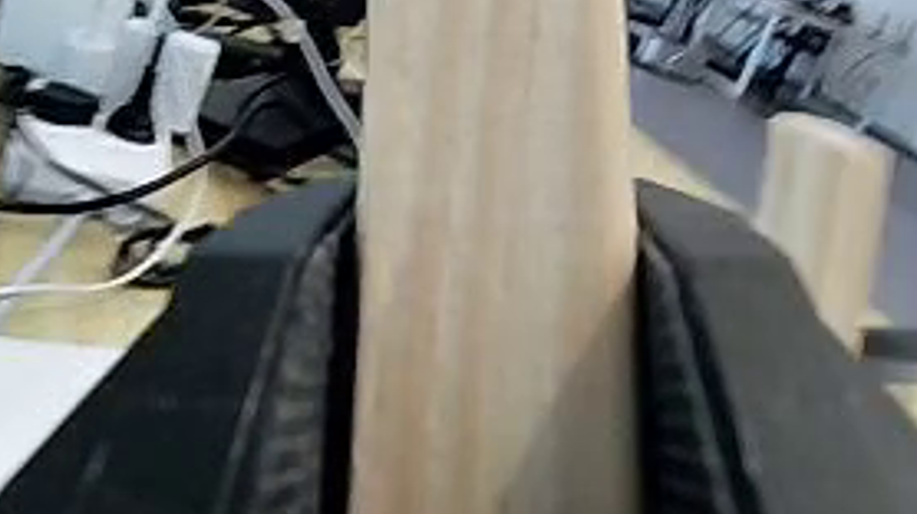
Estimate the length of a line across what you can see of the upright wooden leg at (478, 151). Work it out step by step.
Physical span ≈ 2.2 cm
Endpoints: (361, 153), (631, 149)
Apparent span = √((631 − 361)² + (153 − 149)²) = 270 px
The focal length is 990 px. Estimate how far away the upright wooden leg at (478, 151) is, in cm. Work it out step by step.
Distance = focal length × physical span ÷ apparent span = 990 × 2.2 ÷ 270 = 8.1 cm
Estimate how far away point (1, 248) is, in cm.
51.5
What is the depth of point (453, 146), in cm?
7.9
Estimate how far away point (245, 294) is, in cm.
7.2
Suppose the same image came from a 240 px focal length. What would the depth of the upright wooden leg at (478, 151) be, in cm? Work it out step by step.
Distance = focal length × physical span ÷ apparent span = 240 × 2.2 ÷ 270 = 2.0 cm
